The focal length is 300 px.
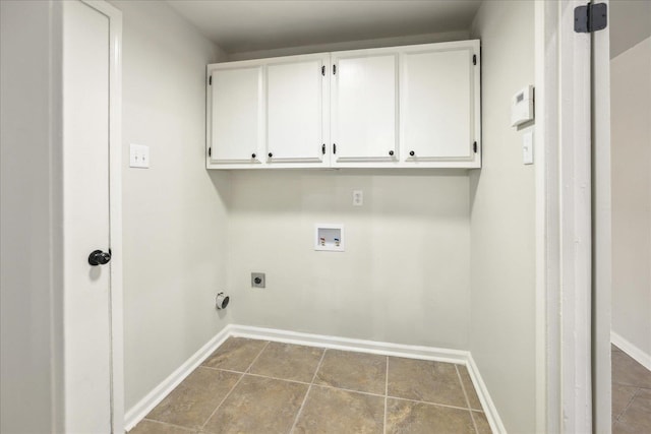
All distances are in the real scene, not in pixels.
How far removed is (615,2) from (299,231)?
7.71 feet

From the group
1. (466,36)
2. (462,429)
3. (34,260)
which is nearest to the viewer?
(34,260)

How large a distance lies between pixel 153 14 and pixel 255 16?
598mm

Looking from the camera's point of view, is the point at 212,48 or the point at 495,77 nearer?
the point at 495,77

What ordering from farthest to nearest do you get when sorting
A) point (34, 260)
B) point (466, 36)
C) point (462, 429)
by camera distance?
point (466, 36), point (462, 429), point (34, 260)

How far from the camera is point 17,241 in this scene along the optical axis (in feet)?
3.98

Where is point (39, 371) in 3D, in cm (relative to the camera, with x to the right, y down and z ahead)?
(-116, 63, 120)

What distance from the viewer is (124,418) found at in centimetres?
149

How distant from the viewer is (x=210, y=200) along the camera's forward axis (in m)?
2.21

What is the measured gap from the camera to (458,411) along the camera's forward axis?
1638 mm

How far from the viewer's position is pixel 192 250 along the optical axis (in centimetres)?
203

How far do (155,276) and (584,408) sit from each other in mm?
2024

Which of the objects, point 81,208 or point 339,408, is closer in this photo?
point 81,208

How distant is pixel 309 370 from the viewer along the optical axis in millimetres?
2006

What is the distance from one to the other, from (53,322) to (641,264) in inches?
134

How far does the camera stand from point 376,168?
2055mm

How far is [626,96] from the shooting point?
214cm

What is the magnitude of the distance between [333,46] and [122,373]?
2.45 m

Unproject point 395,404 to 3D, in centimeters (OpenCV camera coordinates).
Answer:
(40, 107, 169)

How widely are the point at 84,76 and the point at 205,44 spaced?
1.15 m

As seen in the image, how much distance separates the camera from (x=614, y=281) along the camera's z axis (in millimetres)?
2268

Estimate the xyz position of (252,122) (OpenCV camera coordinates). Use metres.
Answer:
(-0.51, -0.66, 2.08)

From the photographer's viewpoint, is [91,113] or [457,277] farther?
[457,277]
